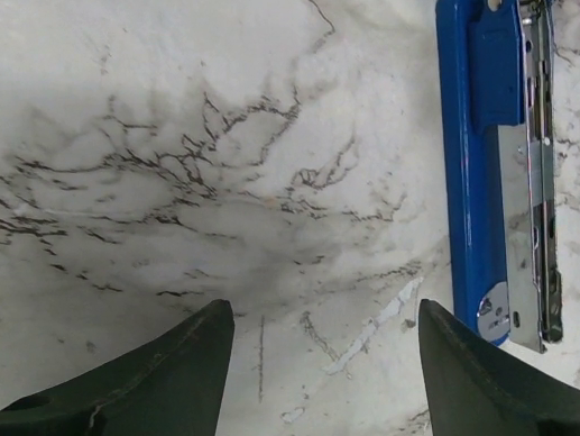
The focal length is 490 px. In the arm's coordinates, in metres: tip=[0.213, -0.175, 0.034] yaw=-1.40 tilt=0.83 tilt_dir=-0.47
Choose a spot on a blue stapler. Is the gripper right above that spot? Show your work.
Blue stapler: at (493, 20)
Where the gripper would land: (289, 290)
Gap right in the image ~ 0.066 m
Gap up in the image ~ 0.090 m
Image right, in the arm's axes = (cos(yaw), sin(yaw)) = (cos(-1.40), sin(-1.40)) = (0.170, -0.985)
Image up, in the arm's axes = (-sin(yaw), cos(yaw)) = (0.985, 0.170)
Move = gap right * image right + gap up * image up = 0.066 * (0.170, -0.985) + 0.090 * (0.985, 0.170) = (0.100, -0.050) m
Goal = tip + move = (0.213, -0.175) + (0.100, -0.050) = (0.313, -0.225) m
Distance to move = sqrt(0.100**2 + (-0.050)**2) = 0.112 m
Lined up (within 0.02 m)? 0.112 >= 0.02, so no
